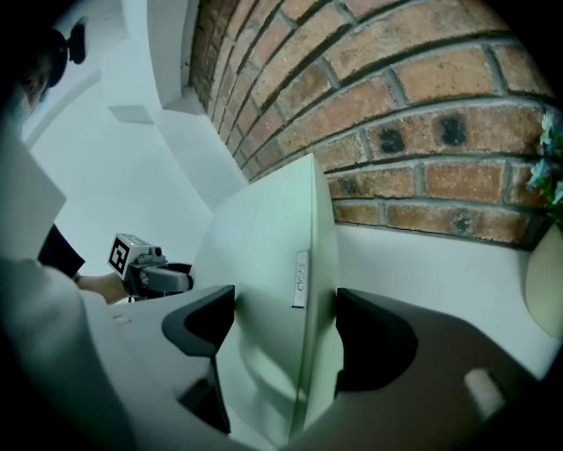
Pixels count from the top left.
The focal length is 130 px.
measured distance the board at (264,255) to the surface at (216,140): 56.9 cm
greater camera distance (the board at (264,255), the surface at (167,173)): the surface at (167,173)
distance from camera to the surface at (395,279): 15.9 cm
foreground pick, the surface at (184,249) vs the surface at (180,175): the surface at (180,175)
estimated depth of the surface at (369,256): 20.8 cm
